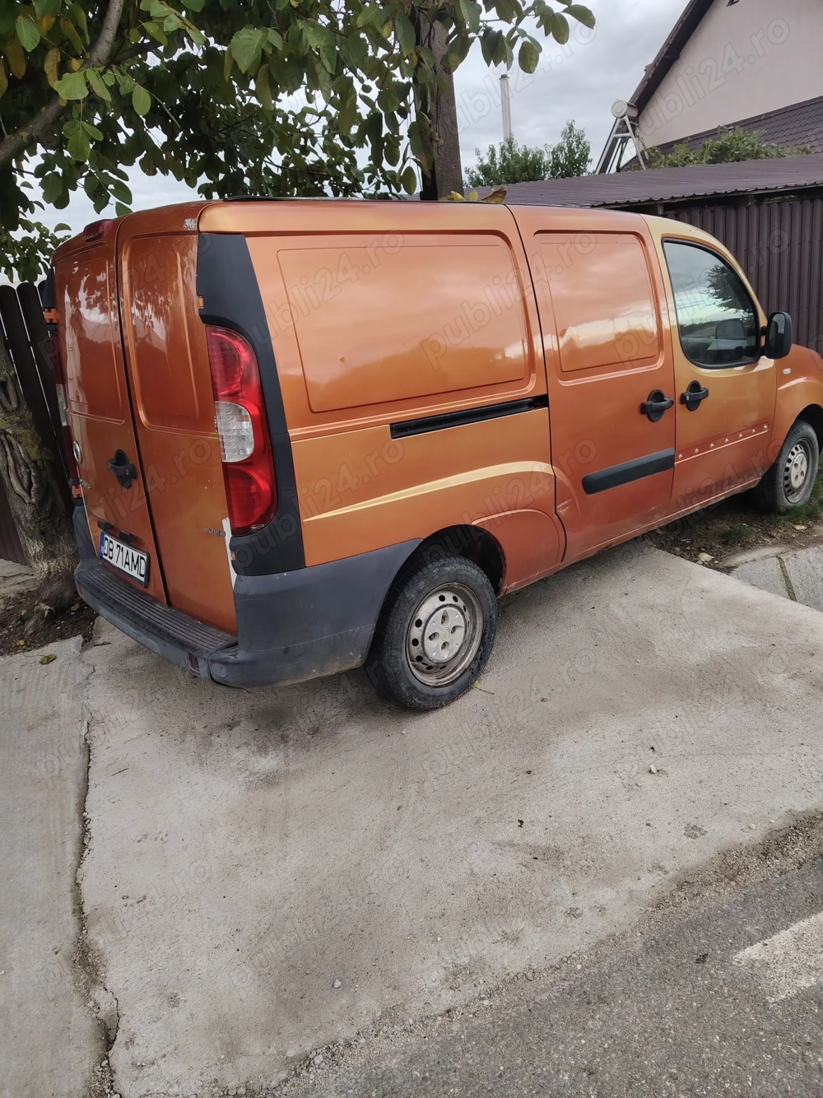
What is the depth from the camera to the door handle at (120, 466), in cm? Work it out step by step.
Edge pixels: (110, 459), (131, 486)
Physical size parallel to the image plane ≈ 12.7 cm
Apparent size = √((131 − 110)² + (486 − 459)²) = 34 px
Focal length ≈ 760 px
Distance from the camera = focal length × physical size / apparent size = 760 × 12.7 / 34 = 283.9 cm
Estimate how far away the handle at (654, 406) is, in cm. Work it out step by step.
Edge pixels: (661, 390), (641, 414)
Physical size parallel to the image plane ≈ 13.9 cm
Apparent size = √((661 − 641)² + (414 − 390)²) = 31 px
Distance from the camera = focal length × physical size / apparent size = 760 × 13.9 / 31 = 340.8 cm
